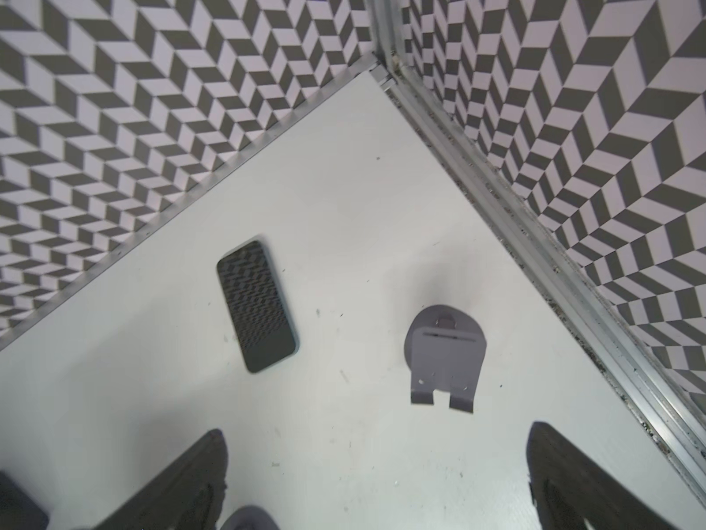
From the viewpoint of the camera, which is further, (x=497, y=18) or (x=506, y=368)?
(x=506, y=368)

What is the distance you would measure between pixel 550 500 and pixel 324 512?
0.31m

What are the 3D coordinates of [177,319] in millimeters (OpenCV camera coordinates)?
(-232, 70, 396)

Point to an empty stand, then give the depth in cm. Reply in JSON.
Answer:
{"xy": [445, 358], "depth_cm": 23.6}

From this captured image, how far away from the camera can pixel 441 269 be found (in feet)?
1.11

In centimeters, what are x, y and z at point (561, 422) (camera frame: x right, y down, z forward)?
(20.4, 14.4, 27.8)

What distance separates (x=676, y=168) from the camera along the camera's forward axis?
185 millimetres

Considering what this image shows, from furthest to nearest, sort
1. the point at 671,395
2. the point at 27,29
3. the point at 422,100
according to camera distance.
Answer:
the point at 422,100
the point at 671,395
the point at 27,29

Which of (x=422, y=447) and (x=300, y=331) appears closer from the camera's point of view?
(x=422, y=447)

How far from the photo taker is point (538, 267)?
329 mm

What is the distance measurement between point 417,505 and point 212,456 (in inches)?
11.36

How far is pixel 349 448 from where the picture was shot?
0.31m

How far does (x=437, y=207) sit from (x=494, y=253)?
8.2cm

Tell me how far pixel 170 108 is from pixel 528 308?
1.499 feet

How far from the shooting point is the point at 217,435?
0.292ft

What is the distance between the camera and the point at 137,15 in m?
0.29

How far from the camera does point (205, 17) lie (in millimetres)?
313

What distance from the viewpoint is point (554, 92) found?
0.23 meters

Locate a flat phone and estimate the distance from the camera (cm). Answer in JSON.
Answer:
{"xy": [256, 305], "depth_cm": 36.4}
